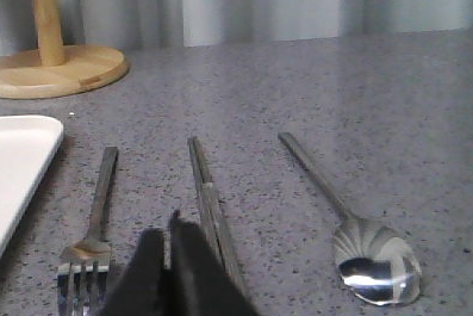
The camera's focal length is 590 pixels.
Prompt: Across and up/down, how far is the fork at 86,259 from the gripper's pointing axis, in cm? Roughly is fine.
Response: Left by 4 cm and down by 9 cm.

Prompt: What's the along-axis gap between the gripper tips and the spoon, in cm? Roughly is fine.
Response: 13 cm.

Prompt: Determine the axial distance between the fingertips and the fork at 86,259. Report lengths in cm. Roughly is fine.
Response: 13 cm.

